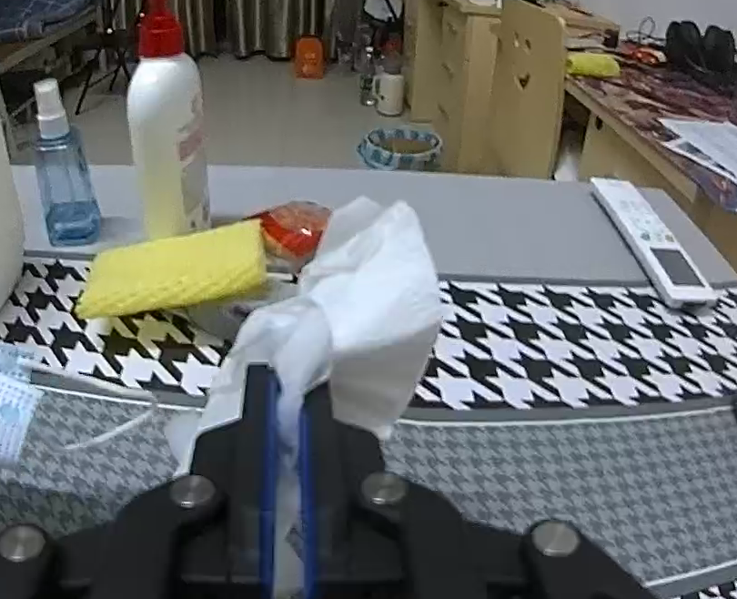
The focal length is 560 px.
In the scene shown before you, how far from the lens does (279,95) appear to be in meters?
2.883

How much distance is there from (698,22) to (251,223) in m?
1.475

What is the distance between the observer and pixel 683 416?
30.0 centimetres

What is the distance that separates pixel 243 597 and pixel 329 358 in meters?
0.060

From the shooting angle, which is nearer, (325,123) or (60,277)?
(60,277)

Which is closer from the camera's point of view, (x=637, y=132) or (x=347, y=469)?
(x=347, y=469)

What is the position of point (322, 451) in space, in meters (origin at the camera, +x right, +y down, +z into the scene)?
(-0.007, 0.025, 0.090)

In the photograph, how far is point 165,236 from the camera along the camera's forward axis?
352 mm

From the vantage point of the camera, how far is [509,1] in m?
1.080

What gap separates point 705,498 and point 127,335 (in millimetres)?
351

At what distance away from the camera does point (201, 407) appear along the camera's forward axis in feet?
0.933

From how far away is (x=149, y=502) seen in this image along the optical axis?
0.238 ft

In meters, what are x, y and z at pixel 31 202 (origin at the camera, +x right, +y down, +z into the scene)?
(-0.305, -0.083, 0.435)

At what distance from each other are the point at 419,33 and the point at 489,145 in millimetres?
1325

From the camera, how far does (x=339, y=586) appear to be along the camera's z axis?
0.219 feet

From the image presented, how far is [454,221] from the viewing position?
45.6cm

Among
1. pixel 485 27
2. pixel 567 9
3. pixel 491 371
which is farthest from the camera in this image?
pixel 567 9

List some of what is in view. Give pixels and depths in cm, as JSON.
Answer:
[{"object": "crumpled white tissue", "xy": [365, 299], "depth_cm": 12.7}, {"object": "white pump bottle", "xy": [166, 136], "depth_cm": 31.1}, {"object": "yellow sponge", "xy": [178, 268], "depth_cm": 30.6}, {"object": "houndstooth cloth", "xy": [556, 345], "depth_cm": 34.5}, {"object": "remote control", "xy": [651, 240], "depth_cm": 42.3}, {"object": "orange packet", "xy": [297, 227], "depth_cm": 38.9}]
